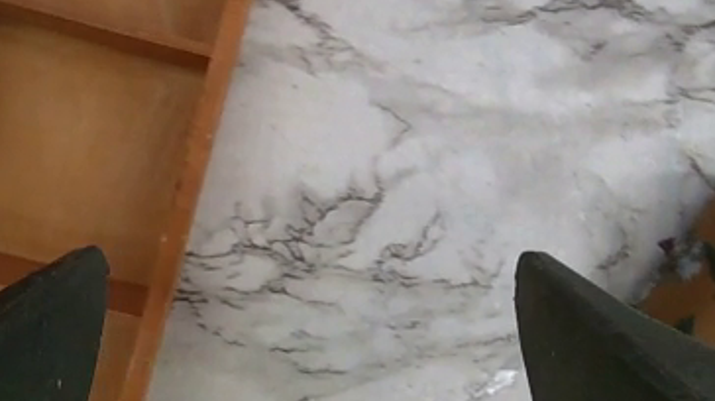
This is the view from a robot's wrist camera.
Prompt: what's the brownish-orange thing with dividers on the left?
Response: a wooden tray with compartments

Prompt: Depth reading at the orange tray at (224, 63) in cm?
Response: 23.4

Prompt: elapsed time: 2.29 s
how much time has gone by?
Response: 2.29 seconds have gone by.

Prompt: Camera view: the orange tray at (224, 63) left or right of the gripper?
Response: left

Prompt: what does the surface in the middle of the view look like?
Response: it's a white and grey marble-patterned surface with dark veins.

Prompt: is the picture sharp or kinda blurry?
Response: it's a bit soft and blurry, without much fine detail.

